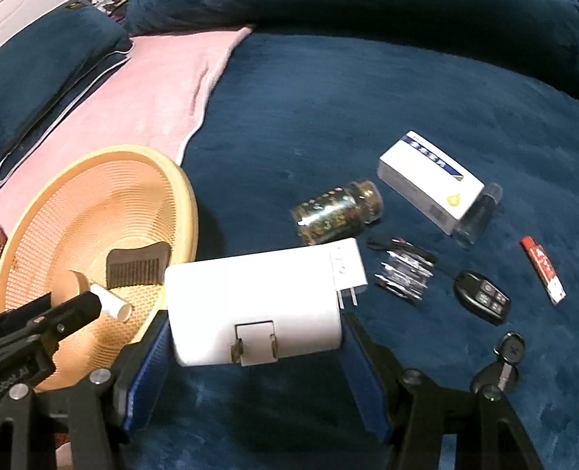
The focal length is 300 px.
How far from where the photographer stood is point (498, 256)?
10.14 inches

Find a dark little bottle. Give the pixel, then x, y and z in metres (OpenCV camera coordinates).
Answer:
[479,215], at (0.200, -0.022, 0.264)

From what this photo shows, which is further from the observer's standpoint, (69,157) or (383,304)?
(69,157)

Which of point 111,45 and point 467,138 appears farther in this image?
point 111,45

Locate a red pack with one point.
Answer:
(543, 270)

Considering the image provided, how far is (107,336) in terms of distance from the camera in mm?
282

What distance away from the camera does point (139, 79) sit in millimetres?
586

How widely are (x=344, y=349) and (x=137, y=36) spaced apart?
110.3cm

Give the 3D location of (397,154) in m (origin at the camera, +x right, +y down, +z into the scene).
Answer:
(0.119, -0.087, 0.299)

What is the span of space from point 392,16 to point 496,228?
42.9 cm

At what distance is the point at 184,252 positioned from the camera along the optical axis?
8.11 inches

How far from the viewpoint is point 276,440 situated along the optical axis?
21.1 centimetres

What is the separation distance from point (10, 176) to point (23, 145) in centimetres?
9.3

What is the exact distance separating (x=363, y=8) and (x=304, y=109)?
10.96 inches

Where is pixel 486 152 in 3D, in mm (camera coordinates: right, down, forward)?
(267, -111, 322)

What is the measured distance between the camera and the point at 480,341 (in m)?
0.222

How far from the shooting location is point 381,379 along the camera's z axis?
73mm

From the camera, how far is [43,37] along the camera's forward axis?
48.6 cm

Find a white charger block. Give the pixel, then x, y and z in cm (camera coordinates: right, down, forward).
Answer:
(251, 305), at (-1.4, 2.5, 10.4)

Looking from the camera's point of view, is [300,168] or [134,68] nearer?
[300,168]
